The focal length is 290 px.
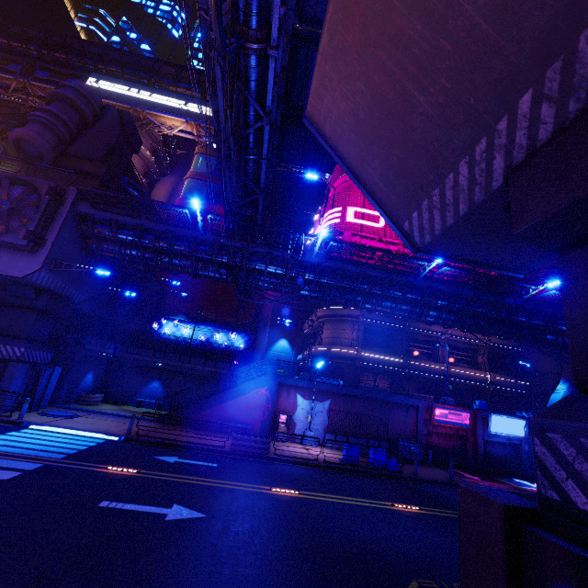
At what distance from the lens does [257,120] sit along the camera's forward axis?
12703 mm

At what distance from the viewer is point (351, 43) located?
592cm

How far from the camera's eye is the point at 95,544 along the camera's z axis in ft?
20.7

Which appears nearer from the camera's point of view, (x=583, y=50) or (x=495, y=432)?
(x=583, y=50)

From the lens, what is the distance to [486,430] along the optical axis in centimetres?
2520

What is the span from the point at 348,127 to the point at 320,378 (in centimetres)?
2128

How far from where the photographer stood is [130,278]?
94.7 ft

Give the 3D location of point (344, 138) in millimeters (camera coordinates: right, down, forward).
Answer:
(1295, -3956, 7469)

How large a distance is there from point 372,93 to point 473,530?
296 inches

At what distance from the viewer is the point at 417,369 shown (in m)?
31.3

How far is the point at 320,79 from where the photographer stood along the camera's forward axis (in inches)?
279

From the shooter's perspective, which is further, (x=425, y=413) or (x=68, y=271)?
(x=425, y=413)

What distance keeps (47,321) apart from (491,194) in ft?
81.2

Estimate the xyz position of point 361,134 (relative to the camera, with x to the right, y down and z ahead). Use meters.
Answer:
(1.60, -3.78, 6.96)

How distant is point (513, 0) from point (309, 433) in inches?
915

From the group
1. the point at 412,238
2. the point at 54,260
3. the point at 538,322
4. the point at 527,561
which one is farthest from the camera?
the point at 538,322

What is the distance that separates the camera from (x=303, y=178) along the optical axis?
22.6 meters

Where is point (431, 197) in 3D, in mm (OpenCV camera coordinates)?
(2949, -2081, 6312)

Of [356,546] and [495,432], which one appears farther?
[495,432]

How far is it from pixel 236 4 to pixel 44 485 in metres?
15.5

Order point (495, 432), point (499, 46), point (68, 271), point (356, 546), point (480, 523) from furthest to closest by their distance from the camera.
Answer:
point (495, 432)
point (68, 271)
point (356, 546)
point (499, 46)
point (480, 523)

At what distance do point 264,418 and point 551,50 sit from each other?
2338 cm

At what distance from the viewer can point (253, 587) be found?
18.9 feet
